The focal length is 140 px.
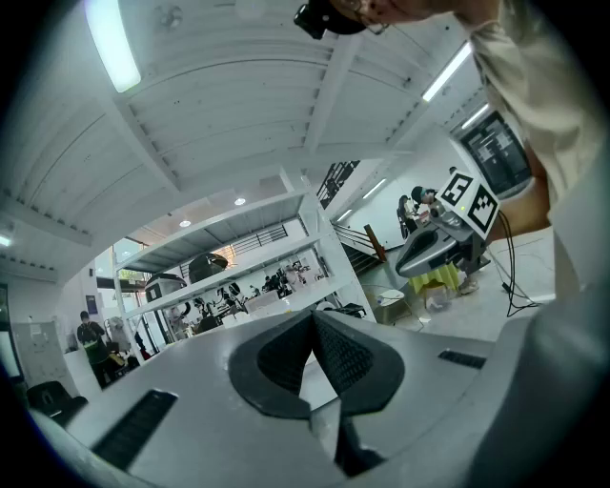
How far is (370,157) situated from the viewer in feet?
8.576

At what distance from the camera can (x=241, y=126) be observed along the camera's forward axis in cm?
128.2

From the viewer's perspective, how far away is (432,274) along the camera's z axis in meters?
1.345

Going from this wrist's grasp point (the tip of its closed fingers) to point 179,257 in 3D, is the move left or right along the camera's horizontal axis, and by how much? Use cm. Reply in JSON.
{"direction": "left", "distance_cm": 142.2}

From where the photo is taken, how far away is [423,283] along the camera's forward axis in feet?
4.622

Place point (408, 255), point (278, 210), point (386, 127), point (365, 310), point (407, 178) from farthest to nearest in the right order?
point (407, 178) → point (386, 127) → point (278, 210) → point (365, 310) → point (408, 255)

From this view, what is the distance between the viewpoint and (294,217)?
1.817m

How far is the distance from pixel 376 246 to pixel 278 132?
398.3cm

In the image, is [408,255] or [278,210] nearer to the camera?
[408,255]

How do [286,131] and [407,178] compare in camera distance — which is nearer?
[286,131]

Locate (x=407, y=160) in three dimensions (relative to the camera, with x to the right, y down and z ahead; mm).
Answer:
(2891, -2395, 3398)

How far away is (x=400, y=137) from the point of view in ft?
7.745

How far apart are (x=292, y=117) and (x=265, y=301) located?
7.875ft

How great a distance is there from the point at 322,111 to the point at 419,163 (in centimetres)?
349.3

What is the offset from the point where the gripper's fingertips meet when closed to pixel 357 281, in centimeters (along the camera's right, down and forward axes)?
(40.4, 28.1, 104.1)

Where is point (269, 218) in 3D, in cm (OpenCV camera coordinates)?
(-43.1, -25.4, 152.2)

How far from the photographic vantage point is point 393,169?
3914 millimetres

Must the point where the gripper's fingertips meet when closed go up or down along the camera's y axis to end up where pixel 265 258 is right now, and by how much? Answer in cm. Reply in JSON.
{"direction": "down", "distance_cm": 7.0}

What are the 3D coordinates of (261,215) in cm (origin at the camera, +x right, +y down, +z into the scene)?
(-46.5, -25.8, 136.4)

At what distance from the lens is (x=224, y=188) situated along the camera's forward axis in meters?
1.761

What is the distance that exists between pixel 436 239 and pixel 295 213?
163.9 centimetres

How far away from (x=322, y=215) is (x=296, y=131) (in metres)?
1.416

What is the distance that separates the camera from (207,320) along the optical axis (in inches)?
86.24

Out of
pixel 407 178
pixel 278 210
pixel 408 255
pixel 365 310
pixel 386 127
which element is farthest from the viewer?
pixel 407 178

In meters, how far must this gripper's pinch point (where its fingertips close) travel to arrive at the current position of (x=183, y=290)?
1.185

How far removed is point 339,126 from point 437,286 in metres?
2.686

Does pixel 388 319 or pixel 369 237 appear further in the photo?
pixel 369 237
